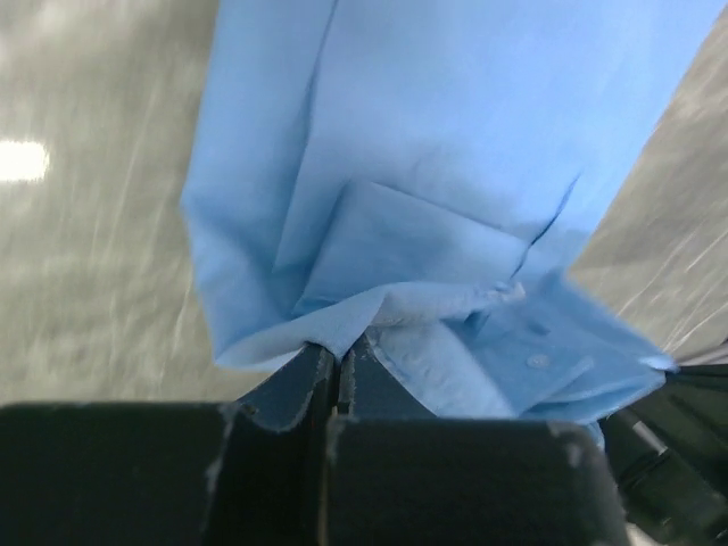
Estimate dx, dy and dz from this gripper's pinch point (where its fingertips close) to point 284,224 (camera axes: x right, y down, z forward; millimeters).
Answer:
(-31, -42, 62)

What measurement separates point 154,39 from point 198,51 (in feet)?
0.049

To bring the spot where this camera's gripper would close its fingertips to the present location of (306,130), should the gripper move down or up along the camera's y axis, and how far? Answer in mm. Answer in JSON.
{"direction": "up", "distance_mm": 81}

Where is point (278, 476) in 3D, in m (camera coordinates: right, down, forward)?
(-0.010, 0.023, 0.051)

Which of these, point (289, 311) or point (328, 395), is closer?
point (328, 395)

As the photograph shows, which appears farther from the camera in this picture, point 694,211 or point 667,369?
point 694,211

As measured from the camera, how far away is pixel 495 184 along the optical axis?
0.832ft

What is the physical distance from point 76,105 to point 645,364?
0.965 feet

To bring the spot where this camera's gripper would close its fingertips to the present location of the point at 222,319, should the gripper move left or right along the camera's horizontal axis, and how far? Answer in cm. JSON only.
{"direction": "left", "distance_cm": 5.6}

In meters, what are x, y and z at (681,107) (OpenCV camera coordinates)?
(0.211, -0.111, 0.290)

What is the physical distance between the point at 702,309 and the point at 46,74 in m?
0.589

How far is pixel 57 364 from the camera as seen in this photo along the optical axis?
0.205 metres

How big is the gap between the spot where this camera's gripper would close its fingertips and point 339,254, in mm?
80

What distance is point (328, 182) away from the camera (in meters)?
0.211

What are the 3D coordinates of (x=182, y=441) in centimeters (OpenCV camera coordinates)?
(-1.3, 1.2, 3.2)

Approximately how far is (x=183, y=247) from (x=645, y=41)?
0.886 ft

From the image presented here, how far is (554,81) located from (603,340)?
0.484ft

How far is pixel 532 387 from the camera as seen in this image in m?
0.226

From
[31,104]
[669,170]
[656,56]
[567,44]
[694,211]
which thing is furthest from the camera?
[694,211]

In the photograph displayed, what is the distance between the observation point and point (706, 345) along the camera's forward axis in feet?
1.777

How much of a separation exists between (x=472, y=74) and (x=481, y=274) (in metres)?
0.115

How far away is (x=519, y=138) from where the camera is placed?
0.802ft

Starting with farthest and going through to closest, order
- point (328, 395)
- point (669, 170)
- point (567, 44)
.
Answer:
point (669, 170) > point (567, 44) > point (328, 395)

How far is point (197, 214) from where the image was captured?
19.1 centimetres

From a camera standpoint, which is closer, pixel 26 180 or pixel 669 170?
pixel 26 180

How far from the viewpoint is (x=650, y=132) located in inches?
11.33

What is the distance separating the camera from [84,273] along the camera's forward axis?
0.188 m
